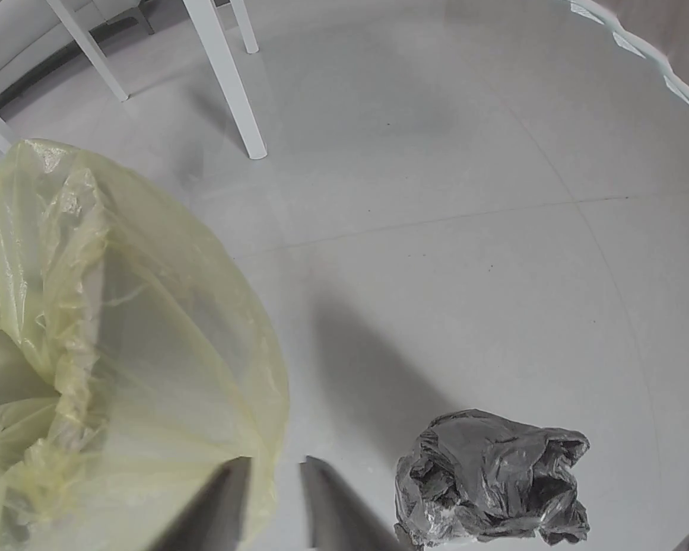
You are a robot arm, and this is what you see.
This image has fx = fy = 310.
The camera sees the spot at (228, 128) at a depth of 0.463m.
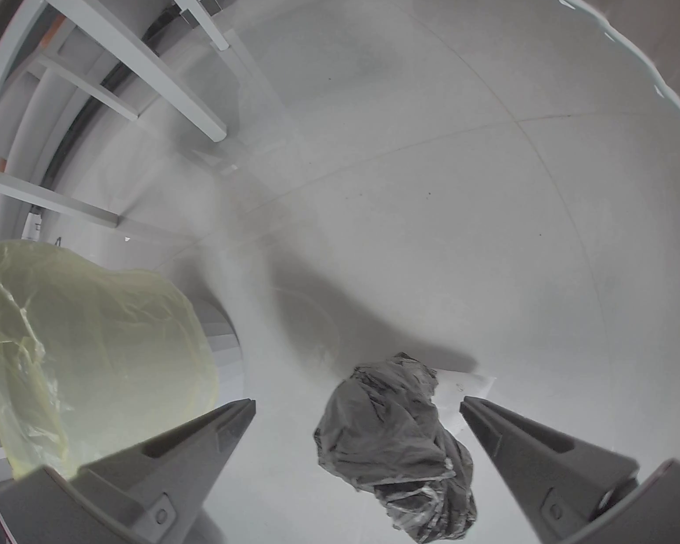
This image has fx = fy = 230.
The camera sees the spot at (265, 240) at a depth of 0.247m.
